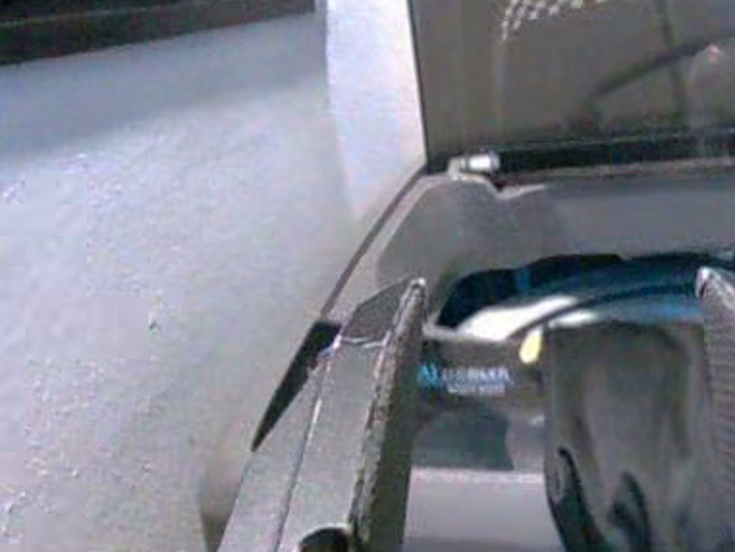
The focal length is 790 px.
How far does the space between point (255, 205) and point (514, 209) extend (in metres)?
0.24

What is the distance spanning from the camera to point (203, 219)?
2.144 feet

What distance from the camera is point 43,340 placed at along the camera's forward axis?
495 millimetres

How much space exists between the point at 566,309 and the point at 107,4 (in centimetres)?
46.8

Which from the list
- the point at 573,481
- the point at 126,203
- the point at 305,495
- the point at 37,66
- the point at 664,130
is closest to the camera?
the point at 305,495

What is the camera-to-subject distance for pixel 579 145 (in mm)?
672

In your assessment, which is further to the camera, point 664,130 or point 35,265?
point 664,130

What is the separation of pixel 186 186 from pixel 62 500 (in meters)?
0.24

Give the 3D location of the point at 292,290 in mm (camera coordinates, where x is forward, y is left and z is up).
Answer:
(797, 74, -13)

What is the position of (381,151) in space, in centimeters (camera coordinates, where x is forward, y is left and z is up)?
(92.1, -1.6, 14.8)

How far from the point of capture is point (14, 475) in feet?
1.55

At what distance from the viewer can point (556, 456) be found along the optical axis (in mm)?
342

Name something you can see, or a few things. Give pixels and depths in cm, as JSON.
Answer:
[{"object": "black garment", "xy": [639, 512], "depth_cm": 31.6}]

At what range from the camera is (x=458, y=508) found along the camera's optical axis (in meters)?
0.36

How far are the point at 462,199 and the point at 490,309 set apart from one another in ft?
0.35

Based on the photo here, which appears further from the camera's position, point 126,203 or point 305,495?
point 126,203

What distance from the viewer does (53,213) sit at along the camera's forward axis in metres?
0.50

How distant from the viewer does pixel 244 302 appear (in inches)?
28.12
